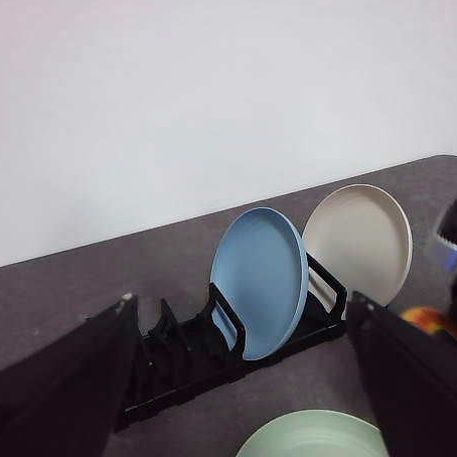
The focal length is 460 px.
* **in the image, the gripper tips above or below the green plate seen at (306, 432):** above
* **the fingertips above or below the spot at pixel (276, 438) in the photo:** above
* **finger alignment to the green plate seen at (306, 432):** 7.1 centimetres to the right, 33.5 centimetres down
